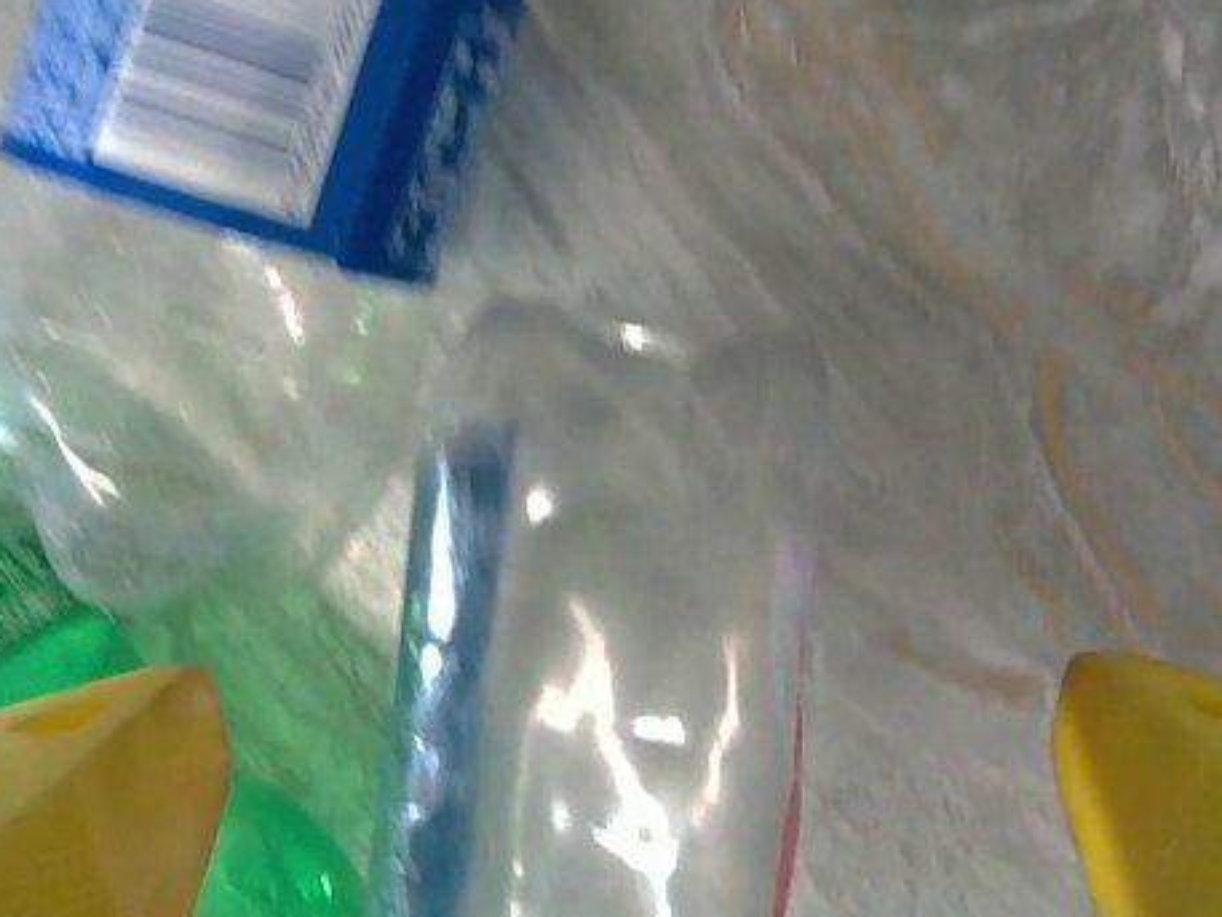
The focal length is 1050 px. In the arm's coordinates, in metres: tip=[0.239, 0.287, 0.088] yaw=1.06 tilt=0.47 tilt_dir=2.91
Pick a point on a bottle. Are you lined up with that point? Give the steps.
Bottle: at (592, 784)
Spot straight below the gripper: (701, 548)
Error right in the picture: about -0.018 m
Error up in the picture: about -0.038 m
Picture right, in the arm's axes = (cos(yaw), sin(yaw)) = (cos(1.06), sin(1.06)) = (0.489, 0.872)
Picture up, in the arm's axes = (-sin(yaw), cos(yaw)) = (-0.872, 0.489)
Move = error right * picture right + error up * picture up = -0.018 * (0.489, 0.872) + (-0.038) * (-0.872, 0.489) = (0.024, -0.034) m
Target = tip + move = (0.239, 0.287) + (0.024, -0.034) = (0.263, 0.253) m
Distance to move = sqrt(0.024^2 + (-0.034)^2) = 0.042 m
Lined up (within 0.02 m)? 0.042 >= 0.02, so no
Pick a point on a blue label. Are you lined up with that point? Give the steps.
Blue label: at (266, 49)
Spot straight below the gripper: (701, 548)
Error right in the picture: about -0.041 m
Error up in the picture: about 0.065 m
Picture right, in the arm's axes = (cos(yaw), sin(yaw)) = (cos(1.06), sin(1.06)) = (0.489, 0.872)
Picture up, in the arm's axes = (-sin(yaw), cos(yaw)) = (-0.872, 0.489)
Move = error right * picture right + error up * picture up = -0.041 * (0.489, 0.872) + 0.065 * (-0.872, 0.489) = (-0.077, -0.004) m
Target = tip + move = (0.239, 0.287) + (-0.077, -0.004) = (0.162, 0.283) m
Distance to move = sqrt((-0.077)^2 + (-0.004)^2) = 0.077 m
Lined up (within 0.02 m)? 0.077 >= 0.02, so no
